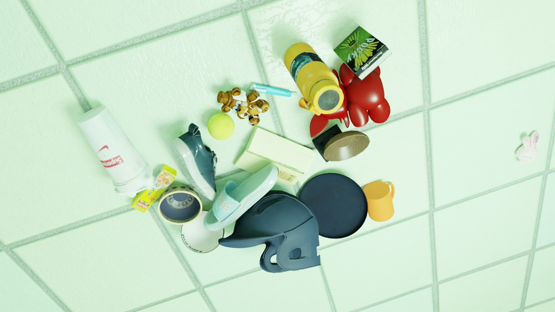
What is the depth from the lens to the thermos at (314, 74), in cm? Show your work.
Edges: (299, 42), (325, 114)
Actual size across the view ≈ 16.2 cm
Apparent size = √((325 - 299)² + (114 - 42)²) = 77 px
Focal length ≈ 400 px
Distance from the camera = focal length · actual size / apparent size = 400 · 16.2 / 77 = 84.2 cm
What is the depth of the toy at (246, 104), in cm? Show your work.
Edges: (219, 91), (265, 112)
Actual size across the view ≈ 11.9 cm
Apparent size = √((265 - 219)² + (112 - 91)²) = 51 px
Distance from the camera = focal length · actual size / apparent size = 400 · 11.9 / 51 = 93.3 cm
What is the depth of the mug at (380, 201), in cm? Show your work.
Edges: (378, 180), (378, 222)
Actual size across the view ≈ 12.4 cm
Apparent size = 222 - 180 = 42 px
Distance from the camera = focal length · actual size / apparent size = 400 · 12.4 / 42 = 118.1 cm
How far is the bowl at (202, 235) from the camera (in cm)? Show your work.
Edges: (189, 221), (214, 249)
Actual size across the view ≈ 10.4 cm
Apparent size = √((214 - 189)² + (249 - 221)²) = 38 px
Distance from the camera = focal length · actual size / apparent size = 400 · 10.4 / 38 = 109.5 cm
